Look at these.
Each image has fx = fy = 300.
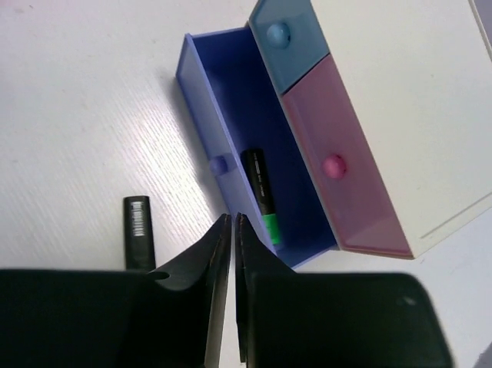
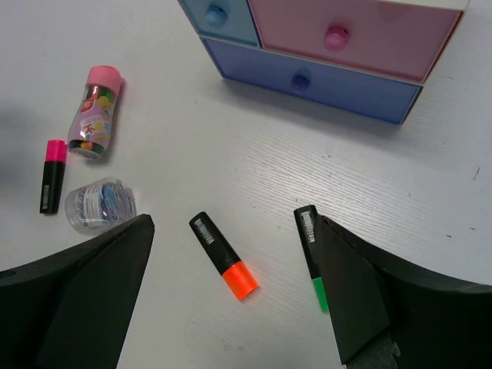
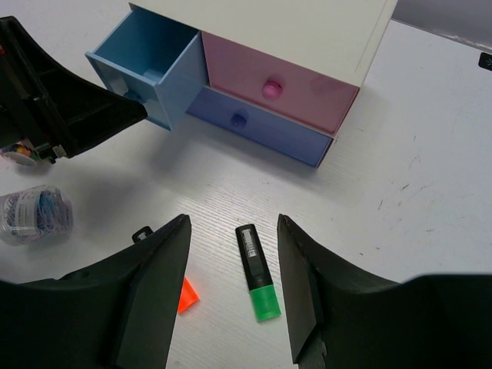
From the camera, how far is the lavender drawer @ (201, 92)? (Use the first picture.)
27.2 centimeters.
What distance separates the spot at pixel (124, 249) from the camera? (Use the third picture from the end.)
28.6 centimeters.
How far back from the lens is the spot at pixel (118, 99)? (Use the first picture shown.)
30.2 centimeters.
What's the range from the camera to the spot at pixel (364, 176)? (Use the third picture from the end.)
21.8 centimeters.
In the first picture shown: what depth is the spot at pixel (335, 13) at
20.7 centimeters.
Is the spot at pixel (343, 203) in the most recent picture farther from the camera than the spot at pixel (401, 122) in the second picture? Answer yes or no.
Yes.
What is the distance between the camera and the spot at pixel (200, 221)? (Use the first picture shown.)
31.5 centimeters.
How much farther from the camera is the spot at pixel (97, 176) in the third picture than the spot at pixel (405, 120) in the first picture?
17.1 centimeters.
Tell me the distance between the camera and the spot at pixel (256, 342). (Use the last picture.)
31.7 centimeters.
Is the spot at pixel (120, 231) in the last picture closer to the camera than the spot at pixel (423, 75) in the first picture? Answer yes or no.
No.
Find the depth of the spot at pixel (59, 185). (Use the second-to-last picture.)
41.8 centimeters.
